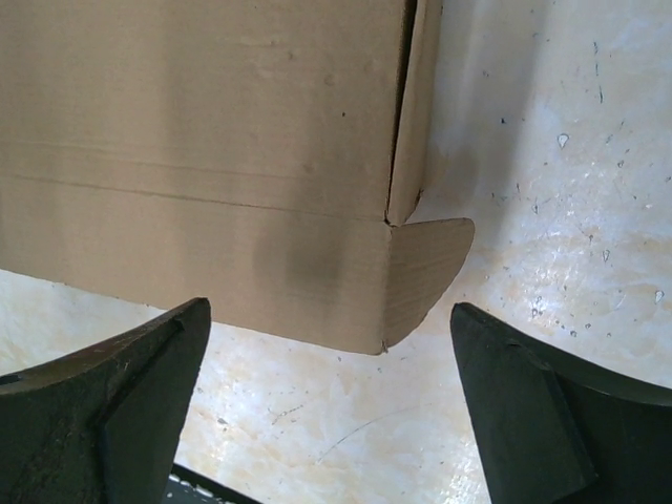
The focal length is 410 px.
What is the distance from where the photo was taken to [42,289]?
0.32 m

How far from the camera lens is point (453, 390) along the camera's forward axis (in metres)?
0.23

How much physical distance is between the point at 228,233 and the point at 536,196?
139 millimetres

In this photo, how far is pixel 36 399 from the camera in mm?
62

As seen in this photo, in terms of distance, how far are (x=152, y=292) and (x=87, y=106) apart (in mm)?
85

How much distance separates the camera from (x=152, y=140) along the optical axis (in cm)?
16.6

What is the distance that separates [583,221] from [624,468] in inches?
5.85

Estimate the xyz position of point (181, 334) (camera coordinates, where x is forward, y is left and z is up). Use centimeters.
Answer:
(12.0, 4.5, -2.3)

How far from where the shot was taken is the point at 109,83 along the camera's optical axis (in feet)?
0.54

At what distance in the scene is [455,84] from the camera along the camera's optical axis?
183 millimetres

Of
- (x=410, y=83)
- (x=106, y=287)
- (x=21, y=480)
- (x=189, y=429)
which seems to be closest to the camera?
(x=21, y=480)

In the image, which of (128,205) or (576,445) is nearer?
(576,445)

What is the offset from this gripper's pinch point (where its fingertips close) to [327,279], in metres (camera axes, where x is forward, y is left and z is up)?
(0.013, 0.000, 0.011)

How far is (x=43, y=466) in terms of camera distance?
0.07 metres

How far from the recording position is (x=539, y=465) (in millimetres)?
85

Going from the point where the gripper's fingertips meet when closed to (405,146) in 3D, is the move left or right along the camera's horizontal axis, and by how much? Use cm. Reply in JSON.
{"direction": "right", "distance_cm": 2.7}

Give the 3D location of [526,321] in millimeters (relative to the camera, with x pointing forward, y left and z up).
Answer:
(208, -97, -34)

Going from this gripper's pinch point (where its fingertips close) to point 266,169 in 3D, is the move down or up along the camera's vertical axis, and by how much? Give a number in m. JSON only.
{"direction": "up", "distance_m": 0.052}

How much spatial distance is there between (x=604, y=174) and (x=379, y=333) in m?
0.12

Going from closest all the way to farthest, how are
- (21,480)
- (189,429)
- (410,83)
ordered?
1. (21,480)
2. (410,83)
3. (189,429)

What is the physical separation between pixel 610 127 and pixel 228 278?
0.17 m

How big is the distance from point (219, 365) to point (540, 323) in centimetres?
20.3

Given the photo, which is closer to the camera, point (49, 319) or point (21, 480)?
point (21, 480)

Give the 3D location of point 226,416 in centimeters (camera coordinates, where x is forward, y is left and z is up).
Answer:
(29.8, 8.0, -11.7)

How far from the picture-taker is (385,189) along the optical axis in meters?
0.14

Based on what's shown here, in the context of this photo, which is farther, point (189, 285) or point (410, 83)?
point (189, 285)

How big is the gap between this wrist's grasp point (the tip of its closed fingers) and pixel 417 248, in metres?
0.04
